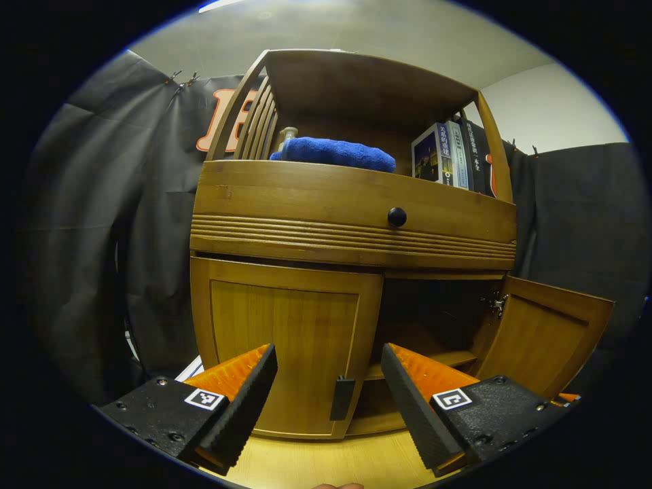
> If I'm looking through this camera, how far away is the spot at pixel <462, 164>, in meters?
0.385 m
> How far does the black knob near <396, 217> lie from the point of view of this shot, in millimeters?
258 mm
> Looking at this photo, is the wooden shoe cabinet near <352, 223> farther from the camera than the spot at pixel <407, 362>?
Yes
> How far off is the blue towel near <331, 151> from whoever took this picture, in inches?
11.5 in
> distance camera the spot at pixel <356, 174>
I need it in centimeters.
26.4 cm
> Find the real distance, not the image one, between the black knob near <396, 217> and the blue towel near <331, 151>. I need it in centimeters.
14.6 cm
